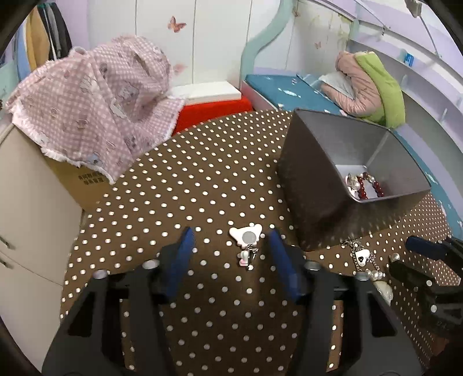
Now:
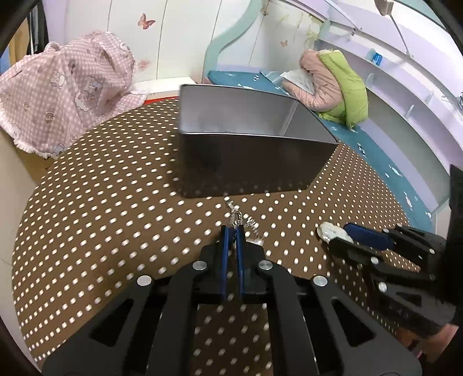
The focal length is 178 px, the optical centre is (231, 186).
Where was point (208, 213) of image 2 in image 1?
[329, 265]
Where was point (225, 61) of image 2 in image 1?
[261, 64]
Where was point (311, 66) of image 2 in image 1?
[349, 69]
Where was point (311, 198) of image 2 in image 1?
[398, 233]
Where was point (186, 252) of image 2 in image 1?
hidden
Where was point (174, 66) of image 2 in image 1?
[210, 70]
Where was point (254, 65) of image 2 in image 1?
[291, 68]
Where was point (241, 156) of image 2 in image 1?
[377, 212]
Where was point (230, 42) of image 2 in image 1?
[265, 44]
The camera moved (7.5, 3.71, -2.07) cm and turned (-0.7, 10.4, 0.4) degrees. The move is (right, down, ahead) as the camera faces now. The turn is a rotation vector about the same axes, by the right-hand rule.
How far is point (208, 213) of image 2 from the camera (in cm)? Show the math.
Match in image 1: (329, 265)
Lens distortion: too large to triangulate
Depth by eye ≈ 14.8 cm
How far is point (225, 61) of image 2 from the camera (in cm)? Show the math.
Match in image 1: (261, 64)
Lens distortion: too large to triangulate
Depth by eye ≈ 120.8 cm
